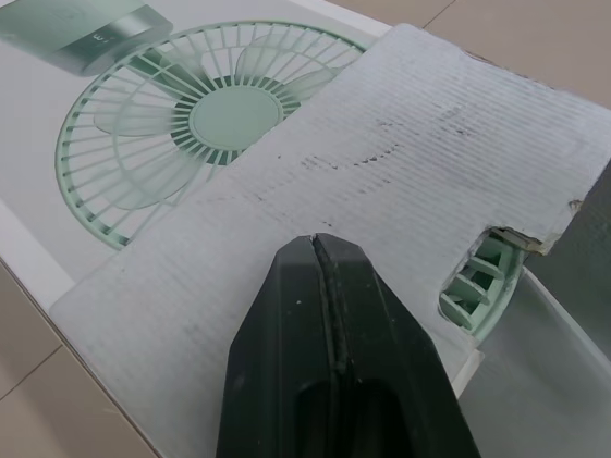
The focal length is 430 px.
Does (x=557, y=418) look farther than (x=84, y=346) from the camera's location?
Yes

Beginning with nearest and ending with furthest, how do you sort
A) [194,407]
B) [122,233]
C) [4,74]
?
[194,407] < [122,233] < [4,74]

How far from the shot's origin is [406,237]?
0.11 meters

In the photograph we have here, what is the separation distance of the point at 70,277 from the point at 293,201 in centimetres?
5.9

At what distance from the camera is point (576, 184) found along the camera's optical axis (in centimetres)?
11.6

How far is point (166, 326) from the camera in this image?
9.5cm

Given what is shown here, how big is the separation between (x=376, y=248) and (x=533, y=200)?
0.147ft

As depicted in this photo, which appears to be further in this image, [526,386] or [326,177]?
[526,386]

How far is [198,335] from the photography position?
0.09m

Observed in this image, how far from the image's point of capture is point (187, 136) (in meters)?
0.13

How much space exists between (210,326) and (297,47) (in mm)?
111

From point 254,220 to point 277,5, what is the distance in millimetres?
111

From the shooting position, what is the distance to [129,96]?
14.5 cm

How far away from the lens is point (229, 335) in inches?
3.69

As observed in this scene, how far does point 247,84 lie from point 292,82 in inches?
0.61

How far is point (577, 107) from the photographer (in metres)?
0.13

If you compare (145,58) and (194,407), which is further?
(145,58)

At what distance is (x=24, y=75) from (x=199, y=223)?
0.10m

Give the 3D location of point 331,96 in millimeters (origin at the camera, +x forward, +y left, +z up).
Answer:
(141, -9, 44)

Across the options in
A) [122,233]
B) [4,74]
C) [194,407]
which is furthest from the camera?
[4,74]

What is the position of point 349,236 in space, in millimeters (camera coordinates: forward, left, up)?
(109, -11, -2)

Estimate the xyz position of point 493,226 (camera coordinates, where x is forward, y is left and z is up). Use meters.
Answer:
(0.110, -0.048, 0.001)

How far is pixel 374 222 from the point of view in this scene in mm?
111
